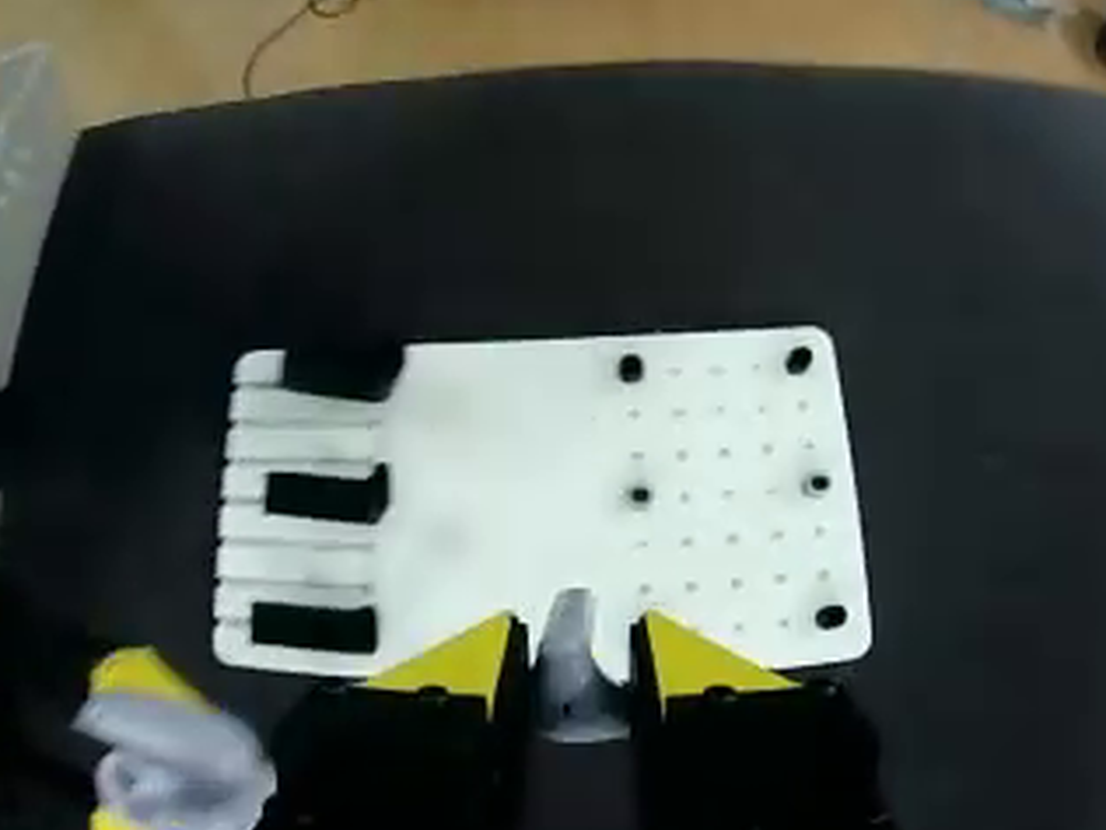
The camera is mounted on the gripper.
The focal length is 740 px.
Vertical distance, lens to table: 32.7 cm
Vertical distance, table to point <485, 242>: 0.0 cm
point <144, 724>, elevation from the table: 17.4 cm
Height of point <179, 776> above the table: 16.7 cm
